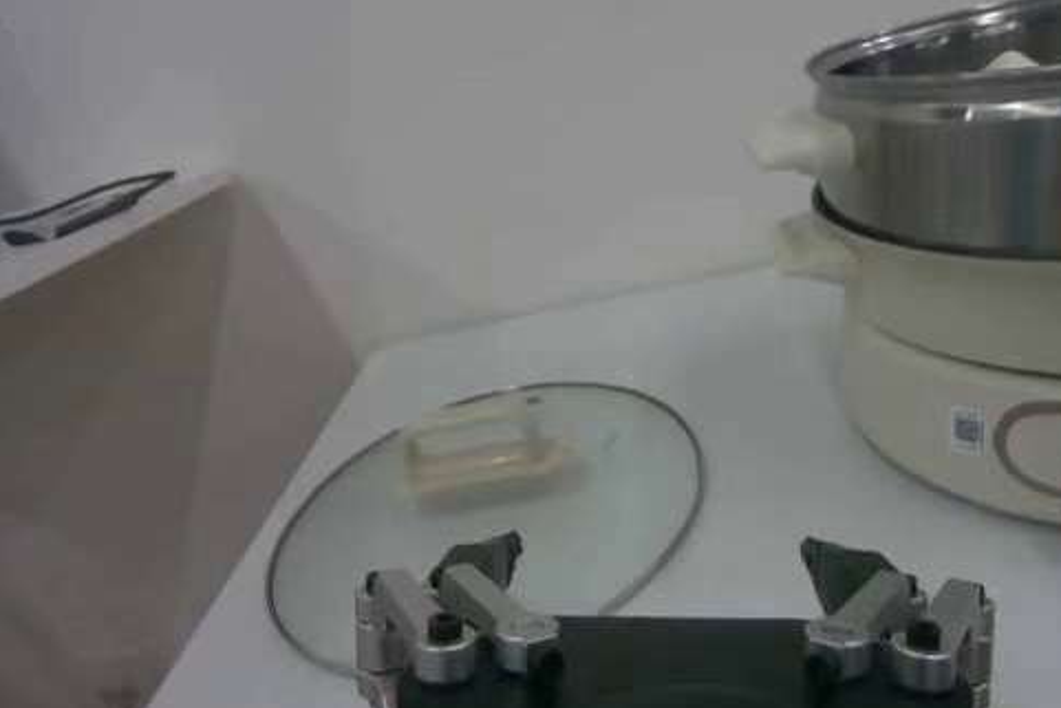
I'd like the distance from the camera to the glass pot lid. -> 47.0 cm
